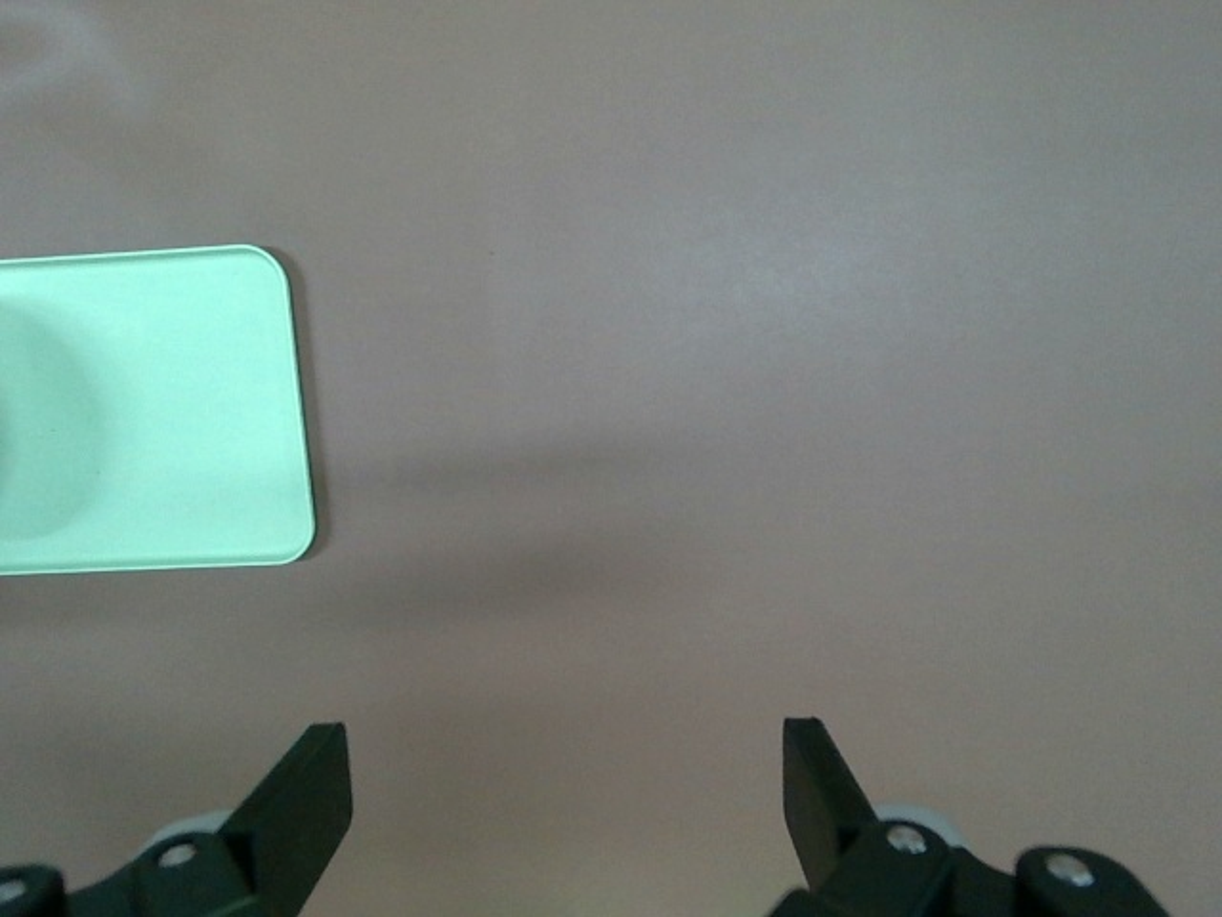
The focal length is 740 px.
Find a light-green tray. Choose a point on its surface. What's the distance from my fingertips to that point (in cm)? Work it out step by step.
Where the fingertips would meet: at (567, 730), depth: about 16.4 cm
Light-green tray: at (155, 430), depth: about 62.3 cm
Ahead = object depth - fingertip depth = 62.3 - 16.4 = 45.9 cm
Right of the fingertips: about -38.0 cm
Down from the fingertips: about -8.6 cm
Straight-line distance = sqrt(ahead^2 + right^2 + down^2) = sqrt(45.9^2 + (-38.0)^2 + (-8.6)^2) = 60.2 cm
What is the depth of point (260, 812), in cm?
11.5
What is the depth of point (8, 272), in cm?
60.9
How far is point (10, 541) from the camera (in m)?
0.643
